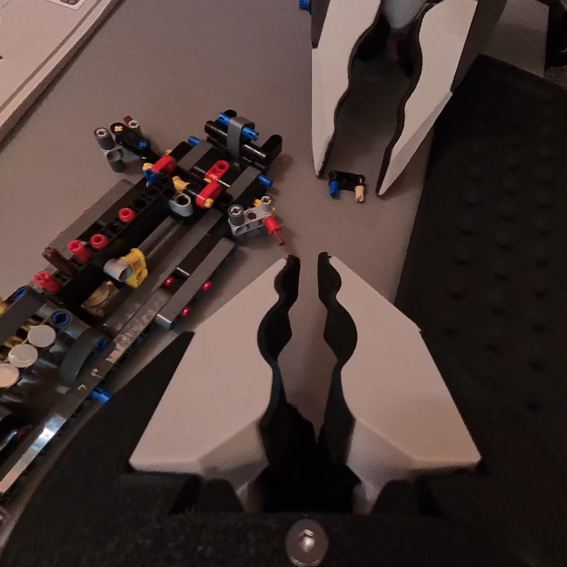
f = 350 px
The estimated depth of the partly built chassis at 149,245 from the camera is 18 centimeters.
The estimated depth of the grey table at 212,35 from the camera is 26 centimeters.
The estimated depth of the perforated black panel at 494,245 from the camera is 19 centimeters.
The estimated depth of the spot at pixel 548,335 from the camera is 17 centimeters.
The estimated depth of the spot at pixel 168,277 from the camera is 17 centimeters.
